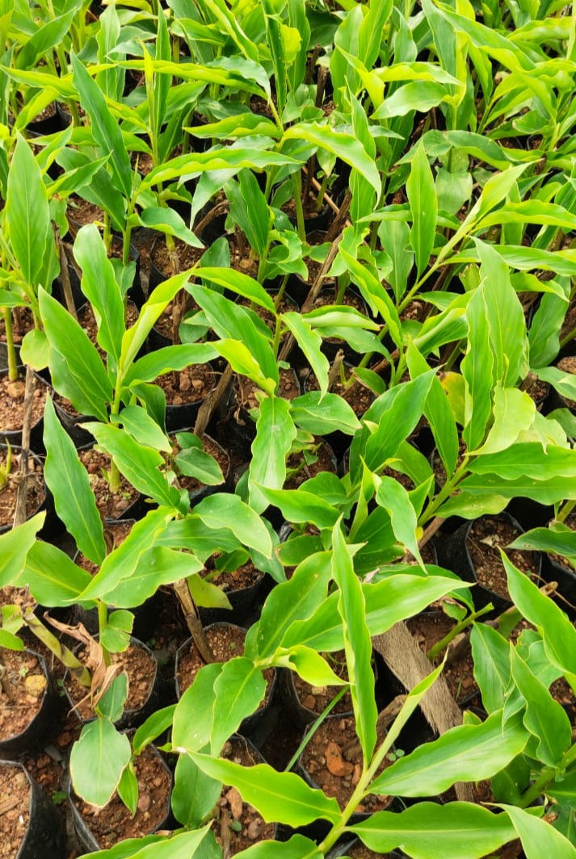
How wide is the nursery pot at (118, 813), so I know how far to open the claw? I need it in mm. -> Close to 80 millimetres.
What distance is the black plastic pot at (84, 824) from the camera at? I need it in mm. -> It's roughly 855 millimetres from the lens.
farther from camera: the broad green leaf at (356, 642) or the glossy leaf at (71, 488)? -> I think the glossy leaf.
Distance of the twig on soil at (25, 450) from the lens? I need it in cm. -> Estimated at 94.5 centimetres.
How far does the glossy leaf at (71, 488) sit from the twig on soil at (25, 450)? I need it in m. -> ~0.181 metres
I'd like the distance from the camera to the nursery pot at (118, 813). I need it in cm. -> Looks like 87.0 centimetres.
